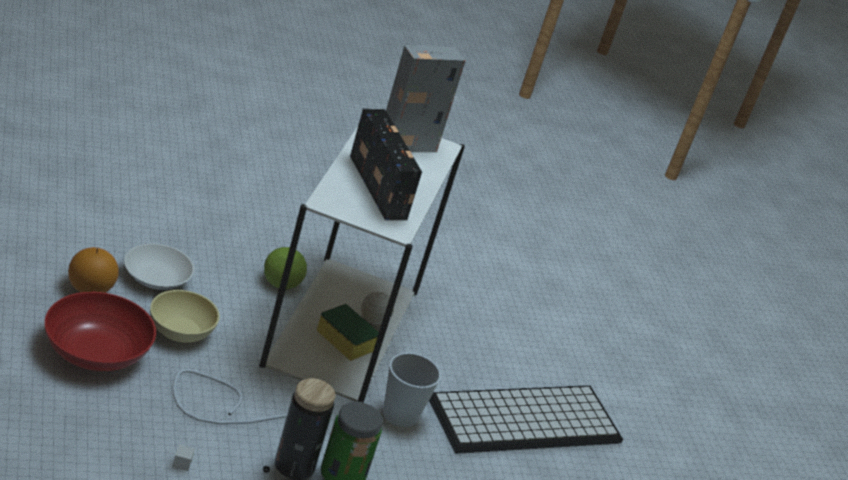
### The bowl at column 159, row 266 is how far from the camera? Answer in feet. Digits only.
8.3

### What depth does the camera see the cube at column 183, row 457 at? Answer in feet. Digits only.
7.1

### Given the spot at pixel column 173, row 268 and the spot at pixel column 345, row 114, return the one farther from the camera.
spot at pixel column 345, row 114

